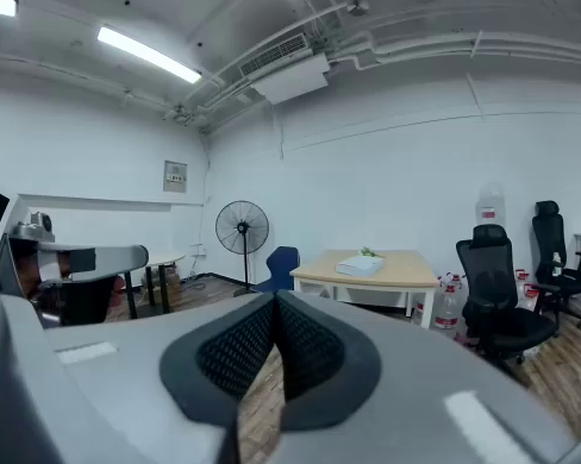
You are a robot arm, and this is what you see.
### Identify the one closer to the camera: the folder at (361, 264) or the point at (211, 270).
The folder at (361, 264)

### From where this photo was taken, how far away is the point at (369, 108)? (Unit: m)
Roughly 1.76 m

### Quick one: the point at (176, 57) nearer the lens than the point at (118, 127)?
Yes

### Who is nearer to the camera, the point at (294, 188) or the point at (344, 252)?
The point at (344, 252)

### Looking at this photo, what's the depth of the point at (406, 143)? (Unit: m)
Roughly 1.63 m

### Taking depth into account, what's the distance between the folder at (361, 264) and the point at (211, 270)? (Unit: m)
Roughly 2.93 m

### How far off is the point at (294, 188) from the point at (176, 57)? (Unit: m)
Roughly 2.36 m

